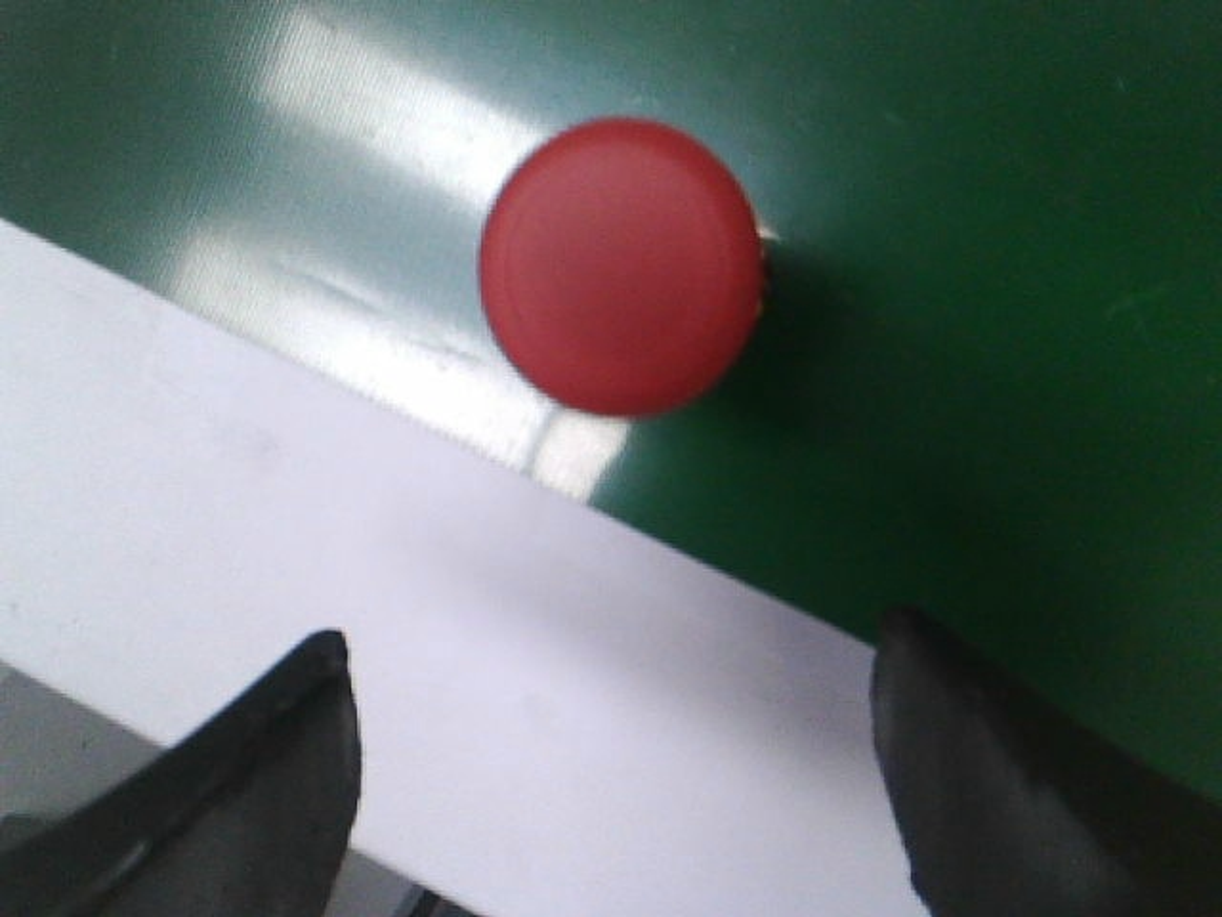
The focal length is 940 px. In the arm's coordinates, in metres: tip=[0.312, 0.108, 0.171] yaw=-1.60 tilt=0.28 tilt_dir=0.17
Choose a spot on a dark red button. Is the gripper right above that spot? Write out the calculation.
Dark red button: pixel (621, 266)
Where the gripper would land: (648, 548)
Error right in the picture ~ 0.000 m
Error up in the picture ~ 0.052 m
Picture right, in the arm's axes = (cos(yaw), sin(yaw)) = (cos(-1.60), sin(-1.60)) = (-0.029, -1.000)
Picture up, in the arm's axes = (-sin(yaw), cos(yaw)) = (1.000, -0.029)
Move = error right * picture right + error up * picture up = 0.000 * (-0.029, -1.000) + 0.052 * (1.000, -0.029) = (0.052, -0.002) m
Goal = tip + move = (0.312, 0.108) + (0.052, -0.002) = (0.364, 0.106) m
Length of the move = sqrt(0.052**2 + (-0.002)**2) = 0.052 m
Lined up (within 0.02 m)? 0.052 >= 0.02, so no
